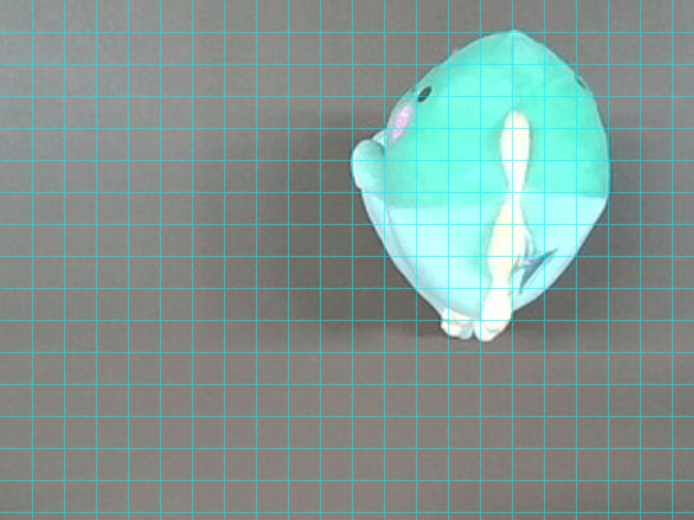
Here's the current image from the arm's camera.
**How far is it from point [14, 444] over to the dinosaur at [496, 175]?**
About 15.2 inches apart.

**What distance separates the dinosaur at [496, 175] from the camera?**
Estimated at 14.8 inches.

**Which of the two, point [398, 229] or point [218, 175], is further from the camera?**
It would be point [218, 175].

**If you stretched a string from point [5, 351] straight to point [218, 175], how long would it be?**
Roughly 7.2 inches.

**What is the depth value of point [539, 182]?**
It's about 14.8 inches away.

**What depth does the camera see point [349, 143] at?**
Depth: 21.8 inches.

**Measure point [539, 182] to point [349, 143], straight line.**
Roughly 7.9 inches.

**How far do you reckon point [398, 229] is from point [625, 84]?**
Best guess: 8.4 inches.

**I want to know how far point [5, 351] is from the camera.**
Approximately 22.5 inches.

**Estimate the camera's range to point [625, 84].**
The depth is 21.5 inches.

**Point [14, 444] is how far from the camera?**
22.7 inches.

